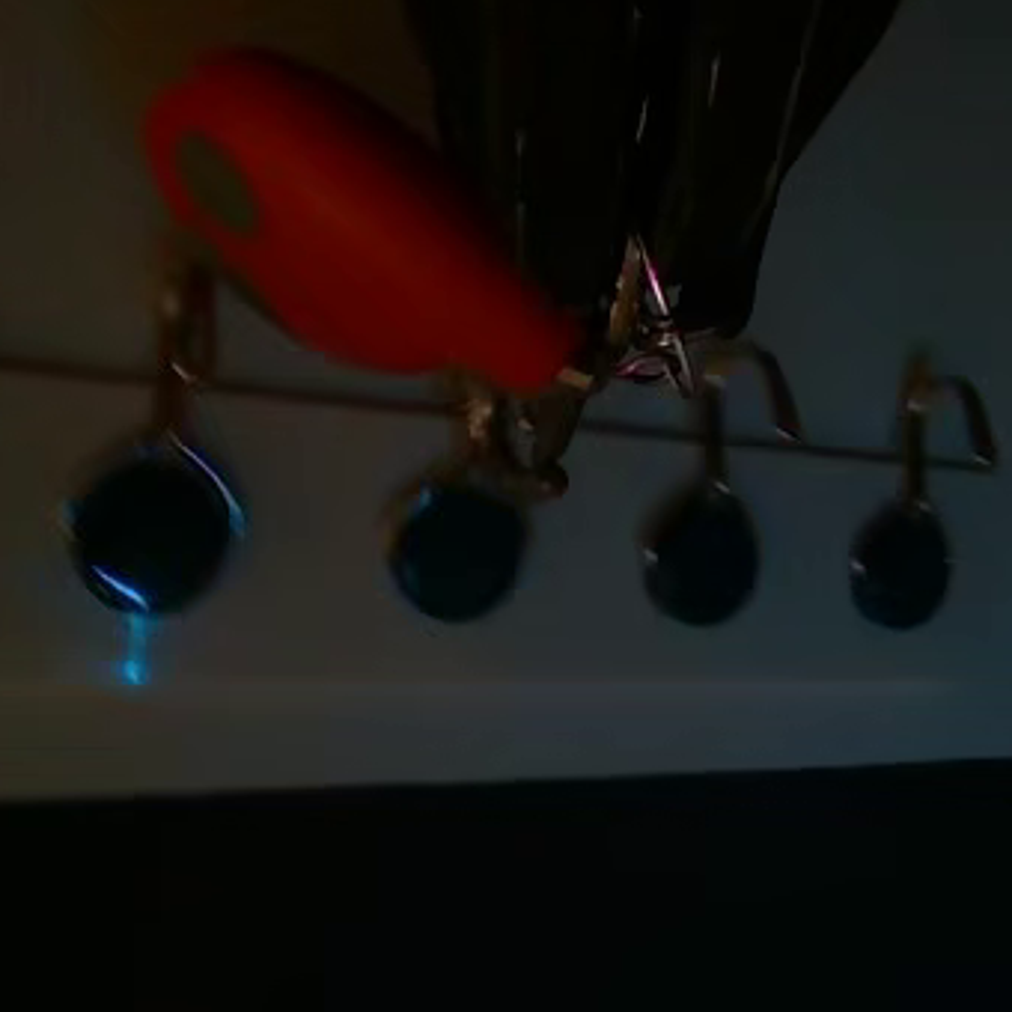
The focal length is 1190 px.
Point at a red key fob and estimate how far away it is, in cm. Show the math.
Location: (325, 206)
Edges: (192, 71), (510, 389)
Apparent size = sqrt((510 - 192)^2 + (389 - 71)^2) = 450 px
Real size ≈ 3.8 cm
Depth = focal length * real size / apparent size = 1190 * 3.8 / 450 = 10.0 cm
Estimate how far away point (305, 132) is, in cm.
9.2
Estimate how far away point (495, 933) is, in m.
0.16
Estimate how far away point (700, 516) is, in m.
0.17
